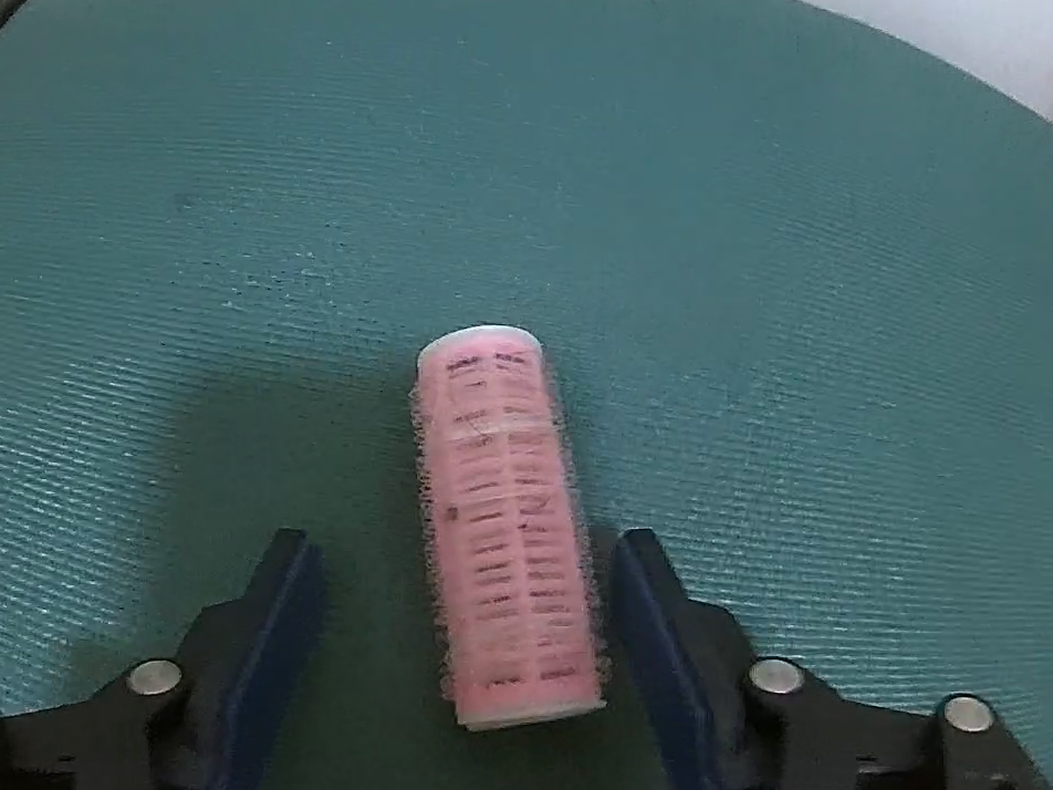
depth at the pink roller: 11.0 cm
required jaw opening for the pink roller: 2.7 cm
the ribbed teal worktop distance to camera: 17.2 cm
